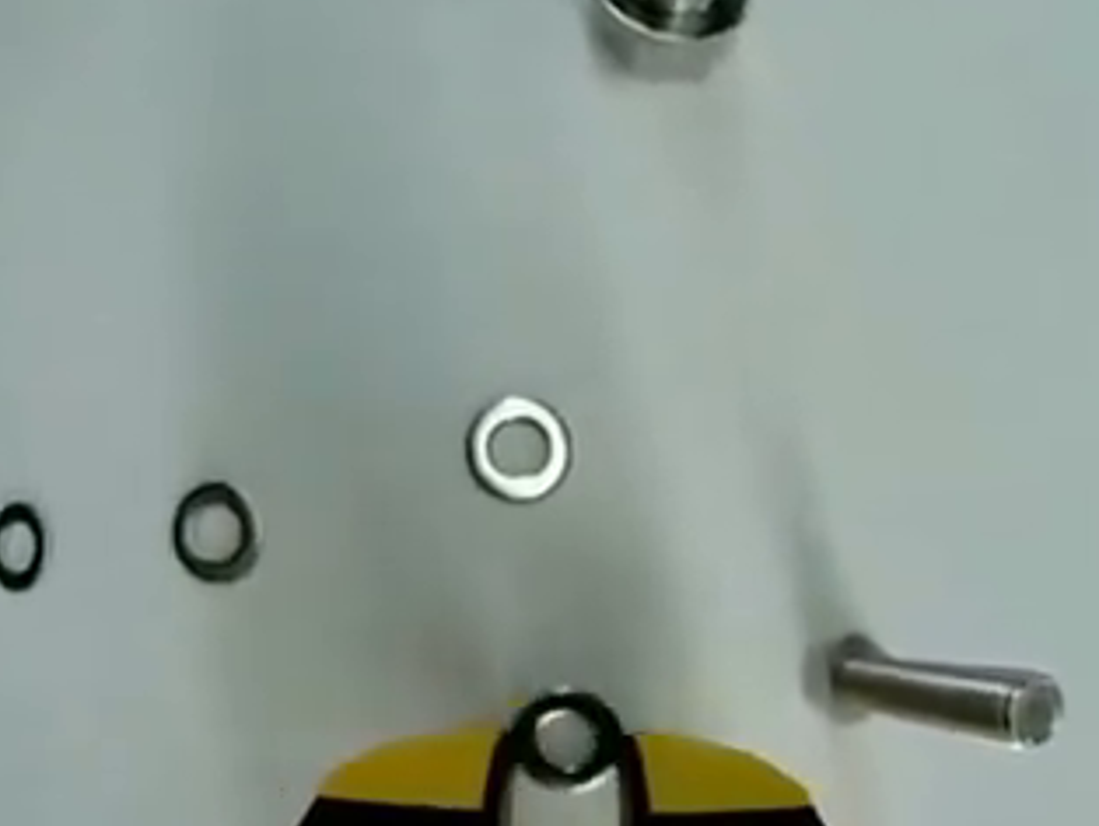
How wide is the small washer near <533, 484>, for grasping purposes?
Answer:
About 1.8 centimetres across.
Along the viewing direction, how far away is the small washer near <533, 484>?
Answer:
That's 13.4 centimetres.
